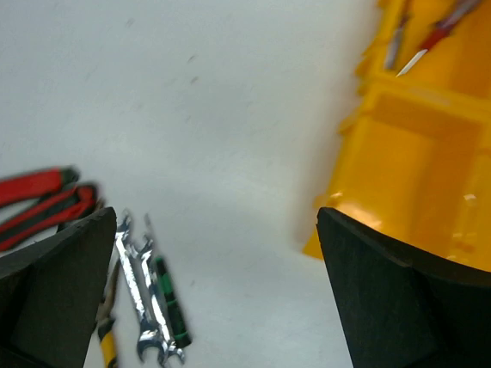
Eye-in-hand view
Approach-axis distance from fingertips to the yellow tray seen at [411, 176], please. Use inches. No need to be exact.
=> 6in
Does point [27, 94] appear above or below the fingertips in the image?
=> above
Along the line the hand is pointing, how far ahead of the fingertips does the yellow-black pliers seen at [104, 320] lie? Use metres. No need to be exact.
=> 0.03m
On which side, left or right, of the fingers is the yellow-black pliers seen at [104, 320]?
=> left
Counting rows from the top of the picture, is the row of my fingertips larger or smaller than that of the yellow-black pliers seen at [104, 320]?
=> smaller
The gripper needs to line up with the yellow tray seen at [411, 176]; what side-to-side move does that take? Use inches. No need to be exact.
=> 8in right
